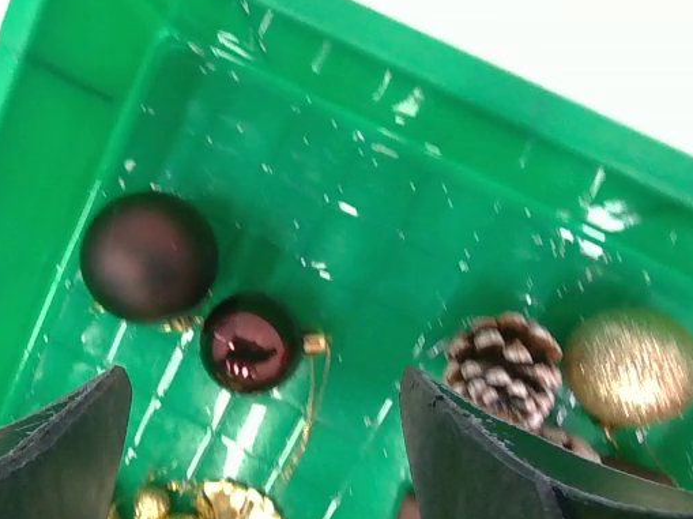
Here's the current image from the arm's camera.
Question: Looking from the gripper camera, is the gold glitter ball or the small dark red bauble located at [249, 343] the one closer to the fingertips?
[A] the small dark red bauble
[B] the gold glitter ball
Answer: [A] the small dark red bauble

Question: Hey, quick one: is the larger dark bauble located at [147, 255] or the pine cone farther from the gripper's fingertips?
[A] the pine cone
[B] the larger dark bauble
Answer: [A] the pine cone

